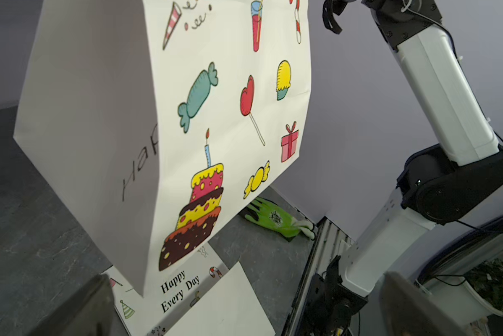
**in my own camera frame should I move up or down so I'm pointing straight at the paper bag @ (171, 54)**
up

**lateral delta fingertips to the paper bag @ (171, 54)
(Unit: inches)**
left: 1.2

**From the fingertips, how far forward (along the gripper axis) is the paper bag @ (171, 54)? (Unit: inches) Just the number.**
2.3

